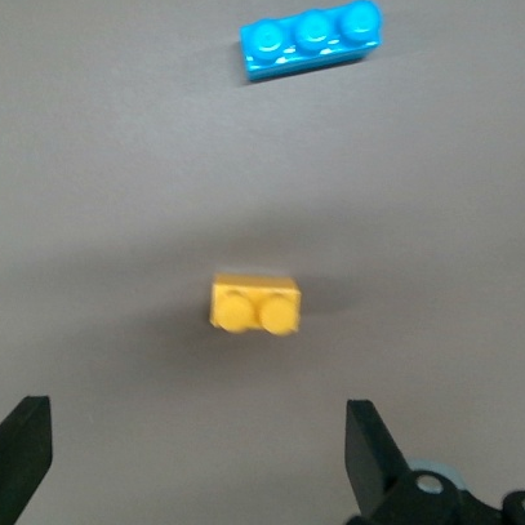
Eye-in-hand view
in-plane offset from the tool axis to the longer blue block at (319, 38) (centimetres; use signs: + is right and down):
6.7, -16.8
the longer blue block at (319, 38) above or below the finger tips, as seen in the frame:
above
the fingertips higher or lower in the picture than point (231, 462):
higher
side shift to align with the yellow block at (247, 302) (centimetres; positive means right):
2.0
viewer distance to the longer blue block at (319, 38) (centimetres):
32.9
